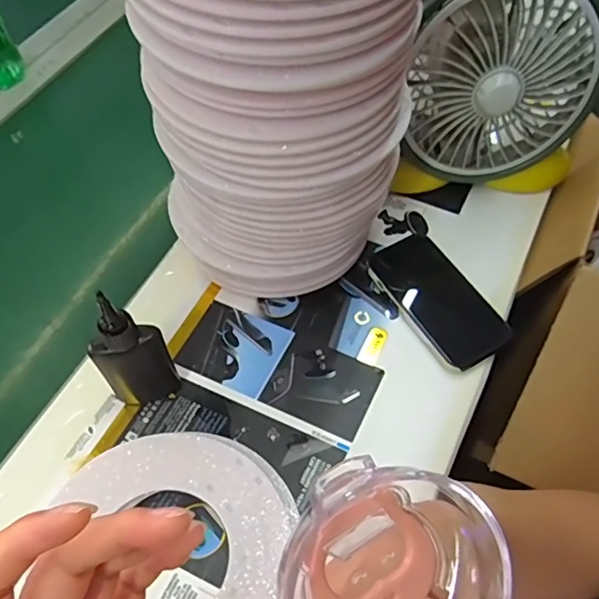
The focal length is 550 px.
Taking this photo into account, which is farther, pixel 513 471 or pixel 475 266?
pixel 475 266

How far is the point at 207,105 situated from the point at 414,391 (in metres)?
0.287

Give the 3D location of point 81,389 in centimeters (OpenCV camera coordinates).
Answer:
(-19.9, 8.4, 50.1)

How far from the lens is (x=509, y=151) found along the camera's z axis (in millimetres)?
598

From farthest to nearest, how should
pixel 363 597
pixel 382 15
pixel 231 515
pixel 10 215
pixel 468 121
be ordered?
pixel 10 215
pixel 468 121
pixel 231 515
pixel 382 15
pixel 363 597

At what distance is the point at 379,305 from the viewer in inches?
21.55

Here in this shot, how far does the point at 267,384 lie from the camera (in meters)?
0.499

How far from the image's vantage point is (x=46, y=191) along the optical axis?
69.2cm

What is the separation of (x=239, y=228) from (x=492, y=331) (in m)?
0.257

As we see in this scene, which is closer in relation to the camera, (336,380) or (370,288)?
(336,380)

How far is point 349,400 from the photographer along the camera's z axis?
488 mm

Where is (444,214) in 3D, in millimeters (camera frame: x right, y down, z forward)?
(159, -89, 616)

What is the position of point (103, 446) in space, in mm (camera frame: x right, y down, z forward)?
(-169, 128, 465)

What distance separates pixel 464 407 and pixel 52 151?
0.577 meters

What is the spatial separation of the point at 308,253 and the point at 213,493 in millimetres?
220

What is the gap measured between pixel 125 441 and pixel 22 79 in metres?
0.543

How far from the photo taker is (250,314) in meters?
0.545

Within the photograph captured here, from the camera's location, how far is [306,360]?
51.3 cm

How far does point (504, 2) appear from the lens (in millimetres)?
492

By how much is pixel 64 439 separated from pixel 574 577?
41.8cm

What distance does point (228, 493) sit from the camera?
421 mm

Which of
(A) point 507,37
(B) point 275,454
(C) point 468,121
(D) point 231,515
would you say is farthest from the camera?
(C) point 468,121

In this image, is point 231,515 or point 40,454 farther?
point 40,454
